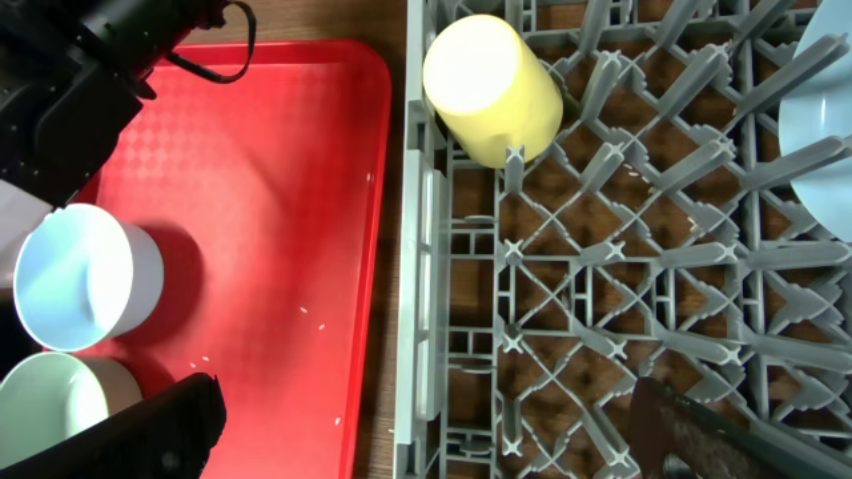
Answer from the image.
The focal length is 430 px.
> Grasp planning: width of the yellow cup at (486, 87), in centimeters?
roughly 6.3 centimeters
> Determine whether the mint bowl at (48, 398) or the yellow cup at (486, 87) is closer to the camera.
the yellow cup
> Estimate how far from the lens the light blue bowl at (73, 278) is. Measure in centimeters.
roughly 37.7 centimeters
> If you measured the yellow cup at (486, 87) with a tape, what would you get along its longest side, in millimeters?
roughly 101 millimeters
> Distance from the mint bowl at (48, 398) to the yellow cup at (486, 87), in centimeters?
roughly 43.3 centimeters
